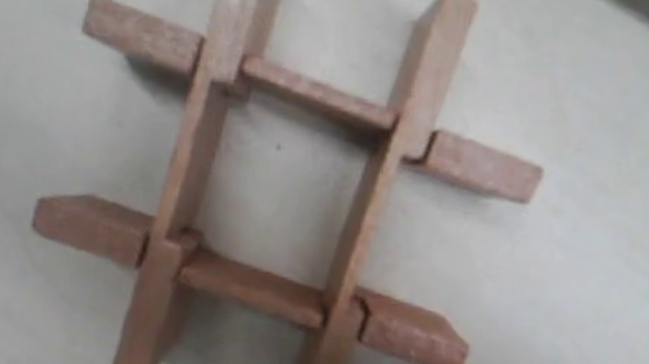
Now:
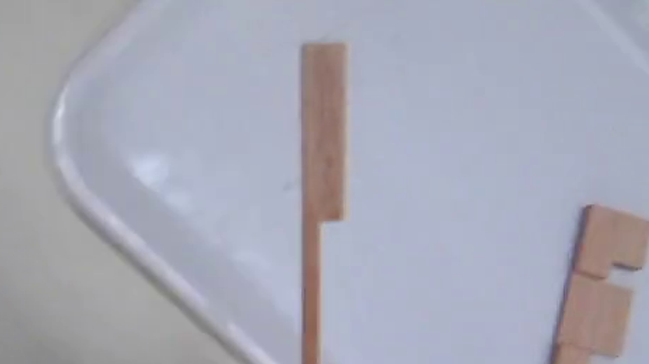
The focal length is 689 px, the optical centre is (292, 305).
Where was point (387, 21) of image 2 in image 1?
out of view
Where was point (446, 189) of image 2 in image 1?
out of view
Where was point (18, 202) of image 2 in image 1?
out of view
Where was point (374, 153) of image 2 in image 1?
out of view
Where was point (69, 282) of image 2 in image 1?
out of view
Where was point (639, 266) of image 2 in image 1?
out of view
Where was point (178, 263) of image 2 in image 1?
out of view
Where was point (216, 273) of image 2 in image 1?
out of view
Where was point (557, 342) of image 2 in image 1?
out of view
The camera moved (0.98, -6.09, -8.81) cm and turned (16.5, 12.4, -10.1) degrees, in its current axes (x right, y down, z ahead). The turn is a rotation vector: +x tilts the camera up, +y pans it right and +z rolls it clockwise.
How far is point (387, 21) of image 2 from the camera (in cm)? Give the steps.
In image 1: out of view, so can't triangulate
Estimated depth ≈ 25.2 cm
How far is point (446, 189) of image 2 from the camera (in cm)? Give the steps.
In image 1: out of view, so can't triangulate
Estimated depth ≈ 25.2 cm
